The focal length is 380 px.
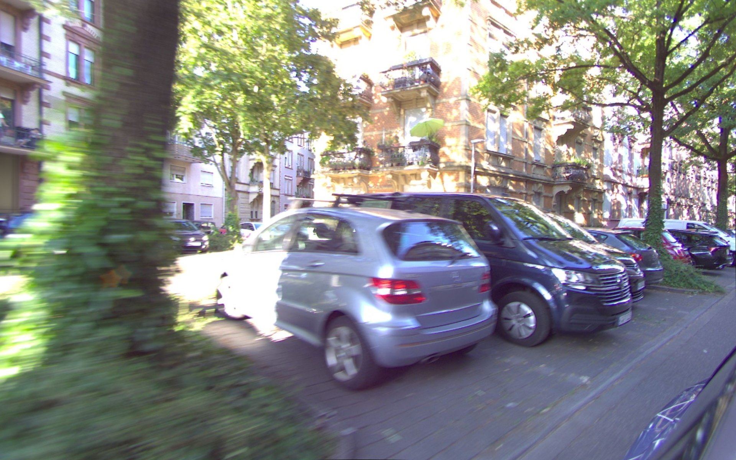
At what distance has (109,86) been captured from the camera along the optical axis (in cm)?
212

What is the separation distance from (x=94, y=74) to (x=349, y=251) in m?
2.22

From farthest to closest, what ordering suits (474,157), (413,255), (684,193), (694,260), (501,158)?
(684,193), (501,158), (474,157), (694,260), (413,255)

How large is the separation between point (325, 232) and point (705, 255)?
569 inches

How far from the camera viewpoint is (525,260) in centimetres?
479

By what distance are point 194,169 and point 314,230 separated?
32.6 meters

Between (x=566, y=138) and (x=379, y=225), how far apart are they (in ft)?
77.4

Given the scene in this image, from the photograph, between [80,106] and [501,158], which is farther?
[501,158]

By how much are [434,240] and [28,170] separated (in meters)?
25.0

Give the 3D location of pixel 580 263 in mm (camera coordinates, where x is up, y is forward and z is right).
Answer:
(-426, 4465, 2559)

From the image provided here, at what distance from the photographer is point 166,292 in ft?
20.2

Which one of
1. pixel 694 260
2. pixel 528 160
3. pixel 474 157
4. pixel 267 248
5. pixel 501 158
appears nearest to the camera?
pixel 267 248

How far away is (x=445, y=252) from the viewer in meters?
3.64

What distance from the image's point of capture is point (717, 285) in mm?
9149

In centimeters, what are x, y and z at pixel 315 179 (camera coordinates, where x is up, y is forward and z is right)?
(238, 2062, -258)

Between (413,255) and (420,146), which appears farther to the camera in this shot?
(420,146)

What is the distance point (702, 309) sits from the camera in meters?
7.10

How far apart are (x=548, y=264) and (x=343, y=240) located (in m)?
2.64

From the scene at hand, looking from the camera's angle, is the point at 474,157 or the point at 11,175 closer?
the point at 474,157

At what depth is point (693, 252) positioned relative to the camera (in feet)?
38.4

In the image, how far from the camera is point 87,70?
2.08 meters

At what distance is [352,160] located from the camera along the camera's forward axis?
59.0 ft

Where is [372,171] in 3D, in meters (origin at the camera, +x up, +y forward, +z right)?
(2.53, 18.55, 0.45)
